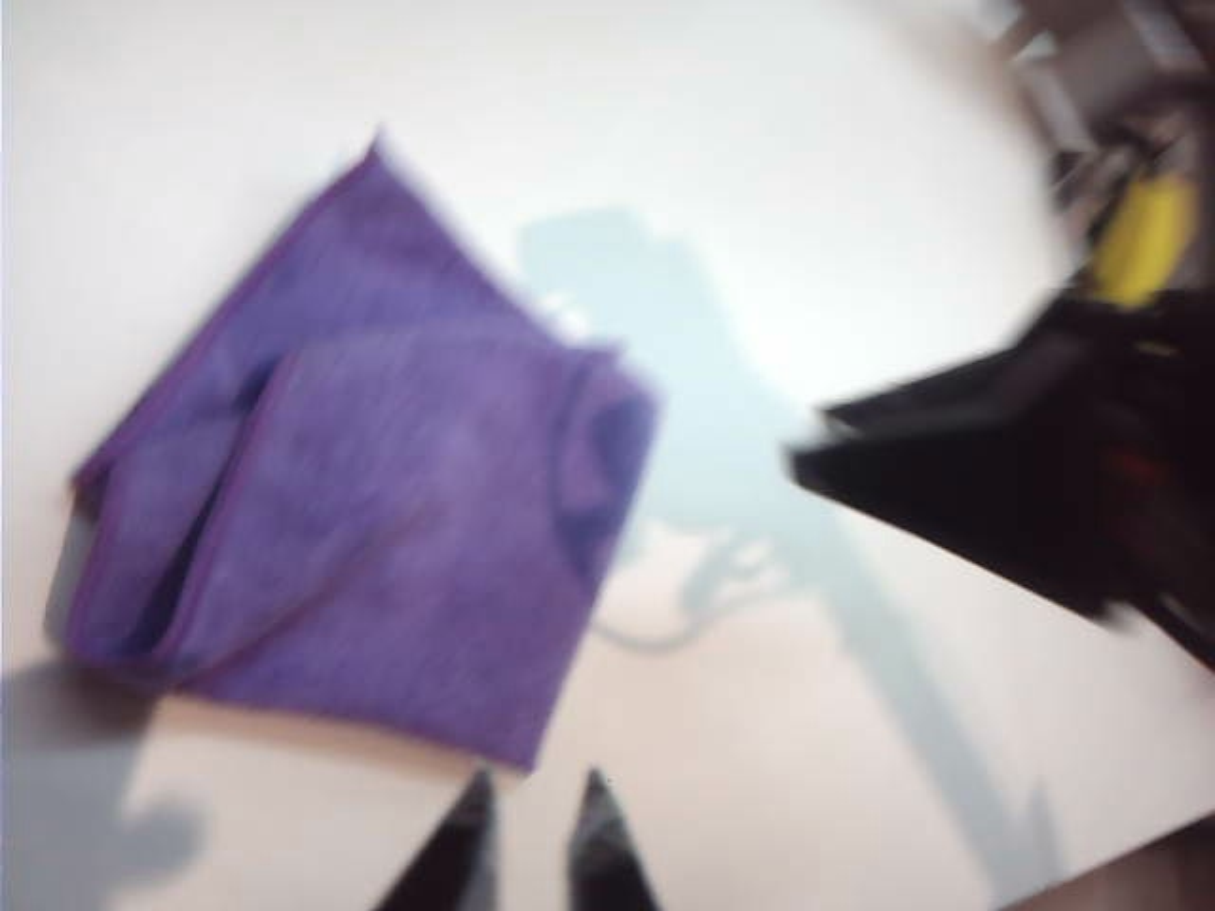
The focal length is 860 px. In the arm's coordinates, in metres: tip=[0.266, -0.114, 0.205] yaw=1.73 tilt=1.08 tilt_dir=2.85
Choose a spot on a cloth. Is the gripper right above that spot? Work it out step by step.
Cloth: pixel (361, 501)
Spot straight below the gripper: (144, 809)
Error right in the image ~ 0.030 m
Error up in the image ~ 0.082 m
Image right, in the arm's axes = (cos(yaw), sin(yaw)) = (cos(1.73), sin(1.73)) = (-0.159, 0.987)
Image up, in the arm's axes = (-sin(yaw), cos(yaw)) = (-0.987, -0.159)
Move = error right * image right + error up * image up = 0.030 * (-0.159, 0.987) + 0.082 * (-0.987, -0.159) = (-0.086, 0.017) m
Target = tip + move = (0.266, -0.114) + (-0.086, 0.017) = (0.180, -0.097) m
Distance to move = sqrt((-0.086)**2 + 0.017**2) = 0.088 m
Lined up (within 0.02 m)? 0.088 >= 0.02, so no
